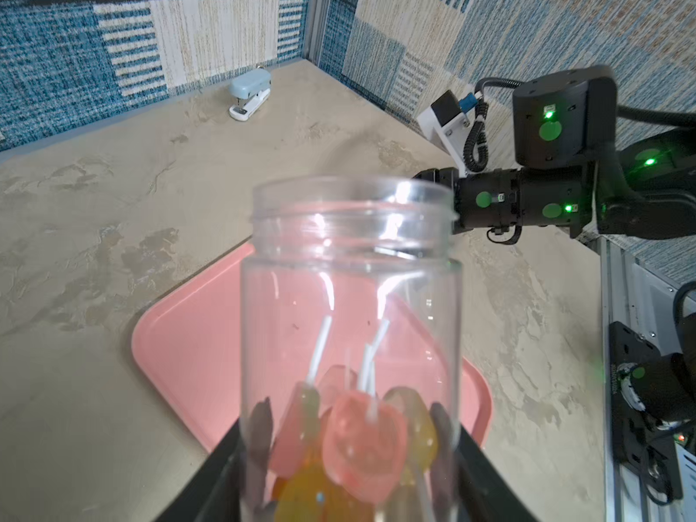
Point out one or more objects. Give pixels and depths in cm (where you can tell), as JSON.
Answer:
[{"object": "candies", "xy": [362, 443]}, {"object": "pink tray", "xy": [182, 353], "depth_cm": 26.2}, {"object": "table", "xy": [81, 226], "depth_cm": 30.5}, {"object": "jar", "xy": [349, 279]}, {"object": "stapler", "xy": [250, 92], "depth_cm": 44.0}]

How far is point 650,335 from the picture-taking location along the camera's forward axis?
0.446m

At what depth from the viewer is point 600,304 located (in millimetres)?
455

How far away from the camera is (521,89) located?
0.784 ft

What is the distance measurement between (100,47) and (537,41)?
62.7cm

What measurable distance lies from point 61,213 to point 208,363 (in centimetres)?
22.3

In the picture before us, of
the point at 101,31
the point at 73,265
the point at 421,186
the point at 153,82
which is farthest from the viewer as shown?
the point at 153,82

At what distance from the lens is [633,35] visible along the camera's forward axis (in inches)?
15.34

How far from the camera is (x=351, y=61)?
651mm

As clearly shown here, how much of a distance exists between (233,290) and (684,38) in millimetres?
634

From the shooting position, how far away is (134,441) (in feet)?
0.739

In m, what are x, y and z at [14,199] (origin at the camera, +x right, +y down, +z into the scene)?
(-0.344, -0.060, 0.302)

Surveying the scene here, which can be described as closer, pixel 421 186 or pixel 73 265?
pixel 421 186

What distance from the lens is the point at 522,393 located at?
0.333m

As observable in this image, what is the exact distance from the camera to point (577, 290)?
0.456 meters

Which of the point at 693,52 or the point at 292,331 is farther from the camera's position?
the point at 693,52

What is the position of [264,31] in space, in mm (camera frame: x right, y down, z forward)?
(-160, -415, 552)

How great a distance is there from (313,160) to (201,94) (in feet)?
0.707
